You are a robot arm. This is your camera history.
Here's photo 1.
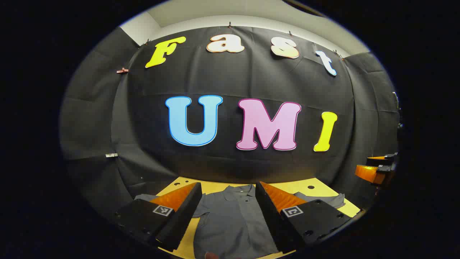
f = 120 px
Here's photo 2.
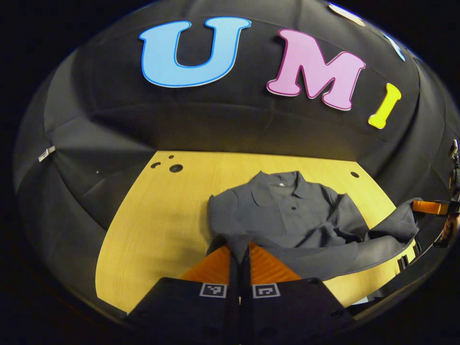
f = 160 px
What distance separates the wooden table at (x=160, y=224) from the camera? Roughly 14.3 inches
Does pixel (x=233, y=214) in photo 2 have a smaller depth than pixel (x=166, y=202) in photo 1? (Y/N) N
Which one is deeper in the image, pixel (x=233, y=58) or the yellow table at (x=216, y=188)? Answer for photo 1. The yellow table at (x=216, y=188)
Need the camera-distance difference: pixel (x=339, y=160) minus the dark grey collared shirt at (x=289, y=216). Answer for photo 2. Roughly 11.0 inches
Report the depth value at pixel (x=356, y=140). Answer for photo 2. Roughly 19.9 inches
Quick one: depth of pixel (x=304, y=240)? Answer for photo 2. Roughly 12.3 inches
